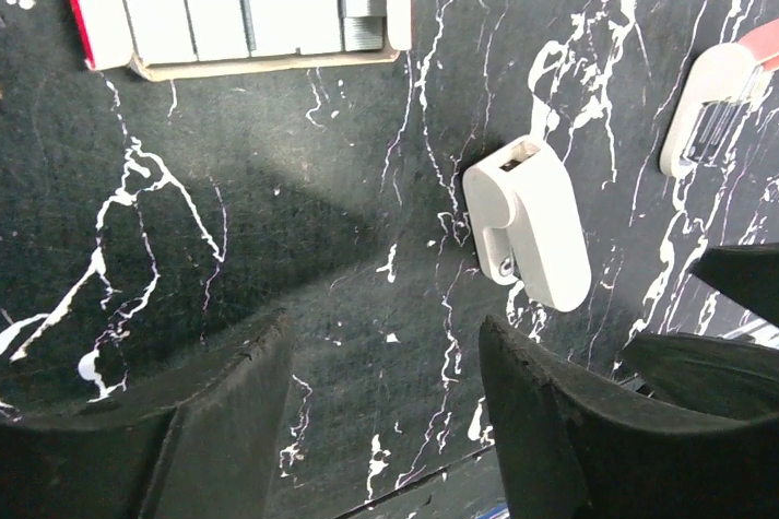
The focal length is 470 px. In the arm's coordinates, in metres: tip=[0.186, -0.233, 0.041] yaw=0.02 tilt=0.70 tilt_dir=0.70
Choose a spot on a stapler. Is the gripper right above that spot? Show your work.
Stapler: pixel (529, 224)
Spot straight below the gripper: (341, 285)
Error right in the image: about 0.056 m
Error up in the image: about 0.023 m
Image right, in the arm's axes = (cos(yaw), sin(yaw)) = (cos(0.02), sin(0.02)) = (1.000, 0.020)
Image up, in the arm's axes = (-sin(yaw), cos(yaw)) = (-0.020, 1.000)
Move = error right * image right + error up * image up = 0.056 * (1.000, 0.020) + 0.023 * (-0.020, 1.000) = (0.056, 0.024) m
Goal = tip + move = (0.186, -0.233) + (0.056, 0.024) = (0.242, -0.209) m
Length of the move = sqrt(0.056^2 + 0.024^2) = 0.061 m
Lined up (within 0.02 m)? 0.061 >= 0.02, so no
